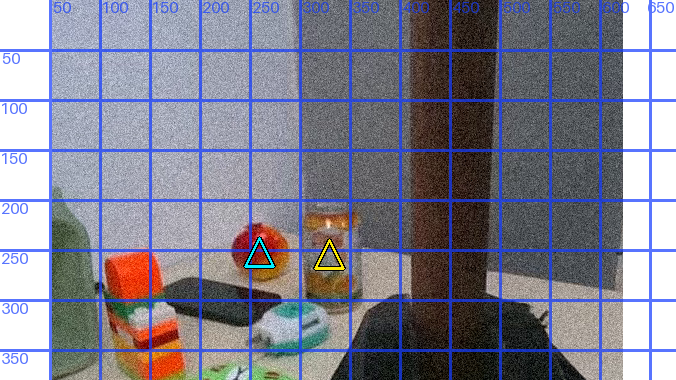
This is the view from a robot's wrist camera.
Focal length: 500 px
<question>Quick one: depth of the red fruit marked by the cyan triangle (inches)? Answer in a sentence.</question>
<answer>In this image, the depth of the red fruit marked by the cyan triangle is roughly 24.7 inches.</answer>
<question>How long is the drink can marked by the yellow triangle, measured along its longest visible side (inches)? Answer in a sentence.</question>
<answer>Physically, the drink can marked by the yellow triangle is about 4.8 inches in length.</answer>
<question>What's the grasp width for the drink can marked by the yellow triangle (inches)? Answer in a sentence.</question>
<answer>Width-wise, the drink can marked by the yellow triangle comes in at 2.5 inches.</answer>
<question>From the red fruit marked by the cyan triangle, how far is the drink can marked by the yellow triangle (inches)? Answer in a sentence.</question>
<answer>The actual distance between the red fruit marked by the cyan triangle and the drink can marked by the yellow triangle is close to 5.6 inches.</answer>
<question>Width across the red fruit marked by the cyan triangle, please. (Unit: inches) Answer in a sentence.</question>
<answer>Edge to edge, the red fruit marked by the cyan triangle spans 3.0 inches.</answer>
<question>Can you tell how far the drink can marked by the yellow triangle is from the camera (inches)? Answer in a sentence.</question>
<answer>The distance between the camera and the drink can marked by the yellow triangle comes out to 20.8 inches.</answer>
